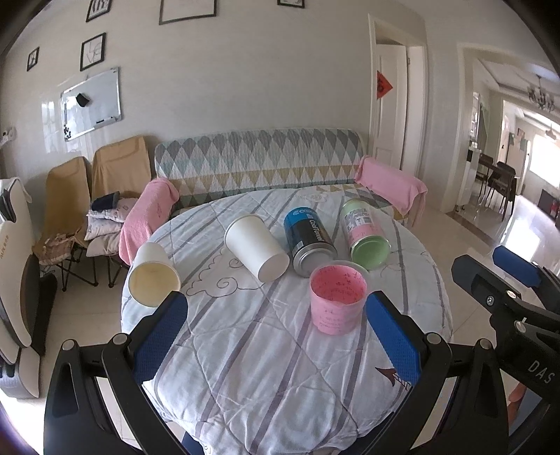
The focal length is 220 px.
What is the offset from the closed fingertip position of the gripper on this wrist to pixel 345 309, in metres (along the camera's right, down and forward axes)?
(0.065, 0.038, 0.052)

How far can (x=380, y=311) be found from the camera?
0.291 ft

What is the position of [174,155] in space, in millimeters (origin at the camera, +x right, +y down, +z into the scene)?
(-645, -482, 1216)

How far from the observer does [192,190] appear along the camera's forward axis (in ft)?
4.232

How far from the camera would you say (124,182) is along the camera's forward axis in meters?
1.208

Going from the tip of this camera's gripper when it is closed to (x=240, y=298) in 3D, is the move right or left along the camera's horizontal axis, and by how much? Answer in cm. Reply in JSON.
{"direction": "left", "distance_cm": 4.4}

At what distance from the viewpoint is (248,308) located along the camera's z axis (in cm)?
25.4

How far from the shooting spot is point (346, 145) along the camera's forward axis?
1498mm

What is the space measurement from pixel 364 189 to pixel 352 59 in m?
1.155

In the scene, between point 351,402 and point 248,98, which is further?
point 248,98

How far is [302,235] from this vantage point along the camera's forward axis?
297 mm

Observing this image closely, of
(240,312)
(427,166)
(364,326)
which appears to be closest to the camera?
(364,326)

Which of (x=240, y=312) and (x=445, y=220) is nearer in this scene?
(x=240, y=312)

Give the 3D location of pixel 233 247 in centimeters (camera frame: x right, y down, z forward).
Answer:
(-5.8, 2.5, 30.4)

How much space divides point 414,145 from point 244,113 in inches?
79.29

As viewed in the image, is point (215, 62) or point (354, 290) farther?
point (215, 62)

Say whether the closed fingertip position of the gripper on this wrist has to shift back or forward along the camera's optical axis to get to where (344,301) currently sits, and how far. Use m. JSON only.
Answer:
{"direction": "forward", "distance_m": 0.063}

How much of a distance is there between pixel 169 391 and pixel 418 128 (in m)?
2.829

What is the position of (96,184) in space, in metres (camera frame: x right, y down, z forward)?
(-1.283, -0.329, 1.125)

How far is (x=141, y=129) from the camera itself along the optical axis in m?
1.174

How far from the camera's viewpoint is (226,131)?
1.373 metres

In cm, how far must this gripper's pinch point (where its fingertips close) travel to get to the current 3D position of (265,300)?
14.6

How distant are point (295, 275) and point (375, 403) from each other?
0.205m

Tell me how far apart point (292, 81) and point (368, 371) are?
1674 millimetres

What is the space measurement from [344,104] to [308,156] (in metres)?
0.622

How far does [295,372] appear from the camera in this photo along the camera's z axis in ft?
0.591

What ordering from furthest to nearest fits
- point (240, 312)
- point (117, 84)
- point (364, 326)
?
point (117, 84)
point (240, 312)
point (364, 326)
